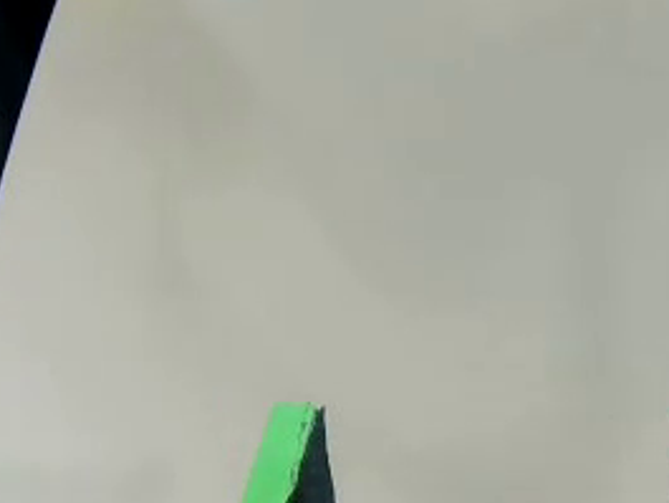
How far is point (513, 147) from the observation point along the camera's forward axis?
1.321 ft

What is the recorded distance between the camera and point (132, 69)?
45.5 cm

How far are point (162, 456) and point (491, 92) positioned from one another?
0.219 meters

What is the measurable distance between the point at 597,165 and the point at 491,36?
3.29 inches

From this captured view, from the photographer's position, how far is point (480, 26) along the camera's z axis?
1.404ft

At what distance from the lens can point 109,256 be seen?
1.380 ft

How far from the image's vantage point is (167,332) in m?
0.402

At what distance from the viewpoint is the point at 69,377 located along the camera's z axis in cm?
40.4

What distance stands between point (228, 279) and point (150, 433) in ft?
0.249

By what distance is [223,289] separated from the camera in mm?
405

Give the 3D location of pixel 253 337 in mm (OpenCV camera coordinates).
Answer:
(-35, 37, 395)

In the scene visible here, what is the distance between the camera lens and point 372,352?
38.3 centimetres

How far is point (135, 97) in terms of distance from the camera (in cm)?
44.9

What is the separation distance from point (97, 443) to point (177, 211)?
112mm

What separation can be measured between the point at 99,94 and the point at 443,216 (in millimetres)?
188

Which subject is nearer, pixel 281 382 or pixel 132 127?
pixel 281 382

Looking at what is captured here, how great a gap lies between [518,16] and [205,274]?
19.1 centimetres

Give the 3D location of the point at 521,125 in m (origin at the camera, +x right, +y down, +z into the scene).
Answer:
(0.084, -0.057, 0.406)

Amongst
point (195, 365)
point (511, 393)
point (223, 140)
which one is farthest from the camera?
point (223, 140)

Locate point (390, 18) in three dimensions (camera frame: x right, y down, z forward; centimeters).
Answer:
(2.5, -11.3, 43.8)

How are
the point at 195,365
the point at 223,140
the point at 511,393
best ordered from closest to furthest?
1. the point at 511,393
2. the point at 195,365
3. the point at 223,140

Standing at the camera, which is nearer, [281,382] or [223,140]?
[281,382]

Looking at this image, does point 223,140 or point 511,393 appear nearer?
point 511,393
